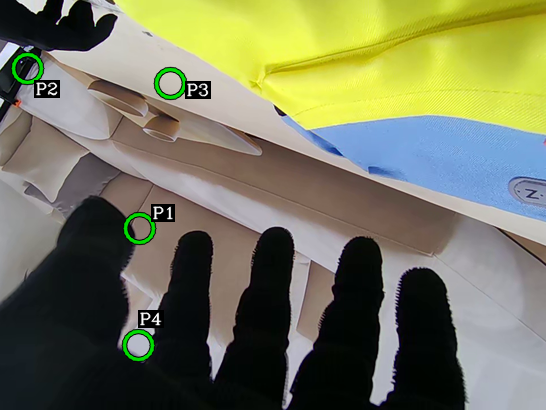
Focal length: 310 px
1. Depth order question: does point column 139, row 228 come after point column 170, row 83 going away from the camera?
yes
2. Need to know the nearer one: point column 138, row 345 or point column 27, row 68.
point column 138, row 345
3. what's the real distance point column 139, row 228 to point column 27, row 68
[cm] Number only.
65.4
